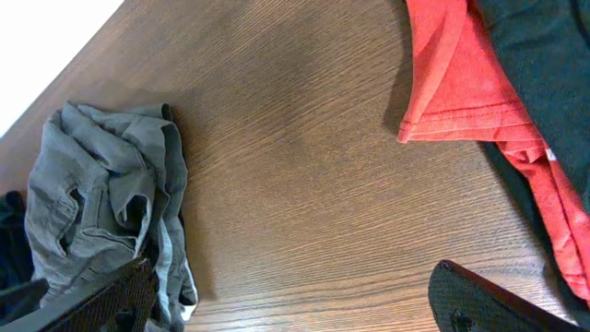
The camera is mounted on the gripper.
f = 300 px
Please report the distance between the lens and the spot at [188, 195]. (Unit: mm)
357
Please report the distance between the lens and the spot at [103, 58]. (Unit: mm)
401
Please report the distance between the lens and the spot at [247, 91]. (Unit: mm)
306
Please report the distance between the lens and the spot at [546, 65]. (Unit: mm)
169
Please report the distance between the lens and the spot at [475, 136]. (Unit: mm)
210
